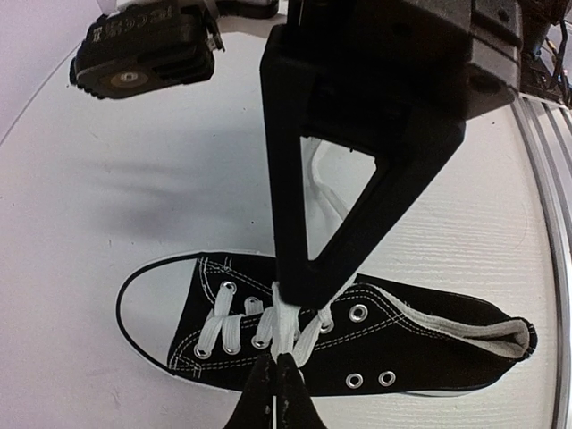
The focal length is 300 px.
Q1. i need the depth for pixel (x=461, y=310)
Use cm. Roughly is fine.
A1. I'd estimate 15 cm.

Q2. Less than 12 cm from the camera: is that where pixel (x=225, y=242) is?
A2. Nope.

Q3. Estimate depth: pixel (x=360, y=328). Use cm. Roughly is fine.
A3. Estimated at 14 cm.

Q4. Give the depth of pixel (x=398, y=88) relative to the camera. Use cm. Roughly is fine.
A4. Somewhere near 7 cm.

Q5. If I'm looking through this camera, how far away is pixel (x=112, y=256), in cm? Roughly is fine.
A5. 23 cm.

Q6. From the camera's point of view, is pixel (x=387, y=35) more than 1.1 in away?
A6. Yep.

